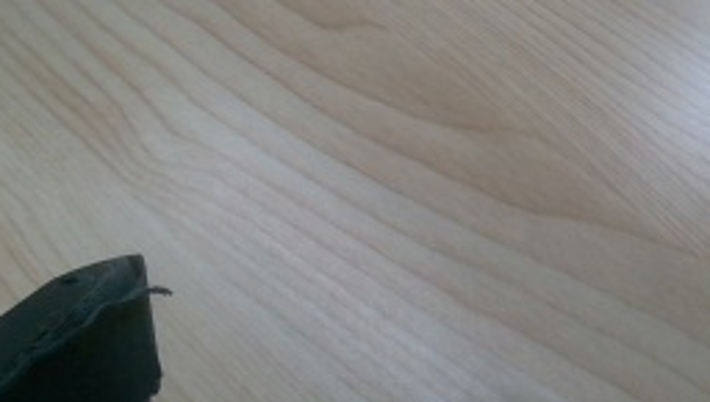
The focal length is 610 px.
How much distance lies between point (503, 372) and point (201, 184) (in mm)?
85

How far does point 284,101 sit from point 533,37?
3.12 inches

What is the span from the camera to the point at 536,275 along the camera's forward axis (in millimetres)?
145

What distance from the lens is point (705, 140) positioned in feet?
0.557

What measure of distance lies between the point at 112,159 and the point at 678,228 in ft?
0.479

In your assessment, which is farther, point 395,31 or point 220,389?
point 395,31

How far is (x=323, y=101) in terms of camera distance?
6.51 inches

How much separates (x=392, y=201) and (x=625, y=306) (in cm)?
6.3

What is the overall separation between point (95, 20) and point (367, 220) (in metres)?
0.094

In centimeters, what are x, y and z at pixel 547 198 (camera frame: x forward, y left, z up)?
(15.6, -5.1, 0.1)

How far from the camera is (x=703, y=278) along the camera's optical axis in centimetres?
14.8

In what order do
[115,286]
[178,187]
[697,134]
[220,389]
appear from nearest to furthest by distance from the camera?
[115,286], [220,389], [178,187], [697,134]

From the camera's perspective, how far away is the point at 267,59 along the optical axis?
17.1 cm

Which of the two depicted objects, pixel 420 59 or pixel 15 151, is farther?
pixel 420 59

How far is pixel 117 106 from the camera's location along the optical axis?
0.160 meters

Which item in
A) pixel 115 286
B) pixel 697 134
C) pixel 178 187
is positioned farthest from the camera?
pixel 697 134

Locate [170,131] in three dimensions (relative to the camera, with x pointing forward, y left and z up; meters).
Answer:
(0.157, 0.046, 0.017)

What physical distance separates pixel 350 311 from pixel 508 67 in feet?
0.291

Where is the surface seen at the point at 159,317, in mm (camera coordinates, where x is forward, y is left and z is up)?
(133, 42, -26)

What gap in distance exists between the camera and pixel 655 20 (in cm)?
19.2

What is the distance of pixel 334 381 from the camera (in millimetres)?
129

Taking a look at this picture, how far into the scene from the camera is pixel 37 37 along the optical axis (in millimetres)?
169
